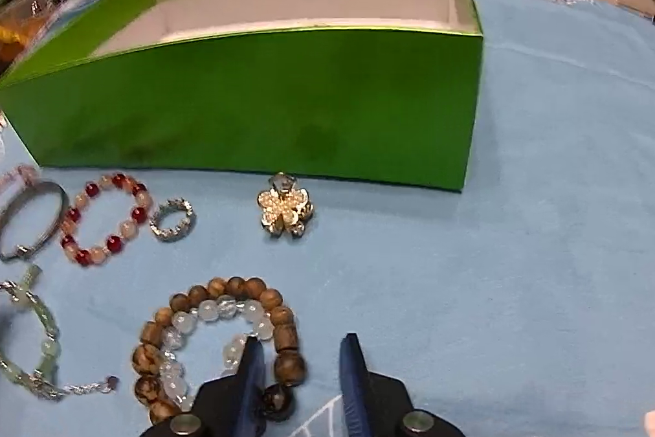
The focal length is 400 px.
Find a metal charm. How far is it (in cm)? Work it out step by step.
Location: (287, 206)
Edge pixels: (264, 228), (304, 189)
Size in the image = sqrt((304 - 264)^2 + (228 - 189)^2) = 56 px
True size: about 2.2 cm
Depth = focal length * true size / size in the image = 400 * 2.2 / 56 = 15.7 cm
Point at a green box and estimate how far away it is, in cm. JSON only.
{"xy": [316, 57], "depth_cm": 13.1}
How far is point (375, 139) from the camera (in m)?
0.15
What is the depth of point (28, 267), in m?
0.18
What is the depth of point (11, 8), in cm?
39.5
